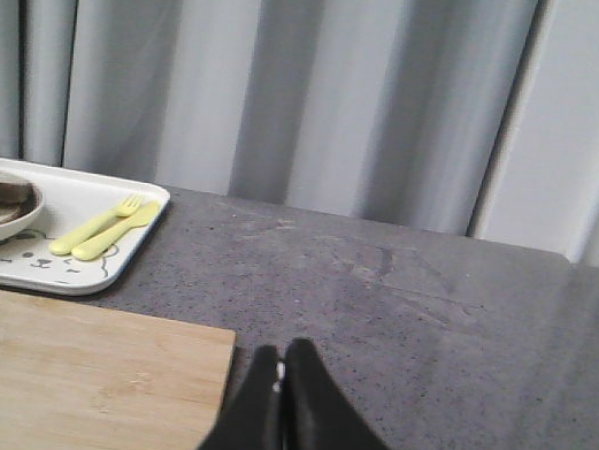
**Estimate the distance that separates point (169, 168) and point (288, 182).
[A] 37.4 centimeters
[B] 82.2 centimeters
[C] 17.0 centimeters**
C

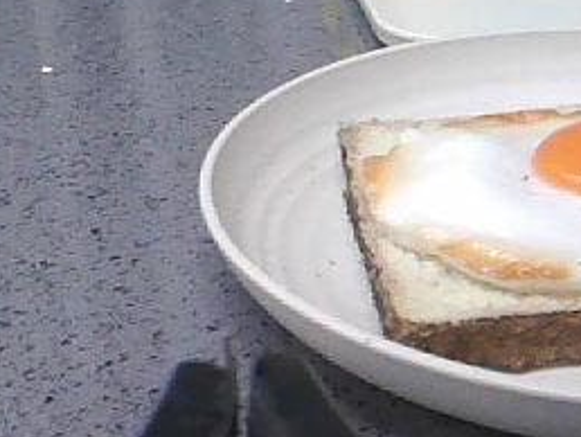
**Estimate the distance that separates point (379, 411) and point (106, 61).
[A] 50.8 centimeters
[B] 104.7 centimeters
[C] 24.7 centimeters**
C

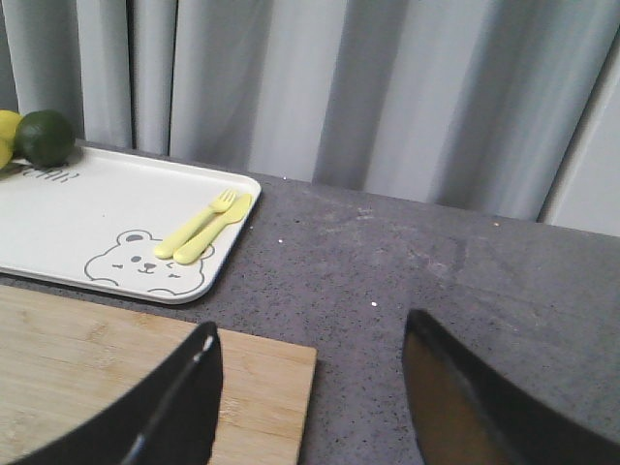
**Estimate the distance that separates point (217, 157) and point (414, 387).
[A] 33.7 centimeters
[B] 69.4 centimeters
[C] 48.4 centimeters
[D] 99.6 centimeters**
B

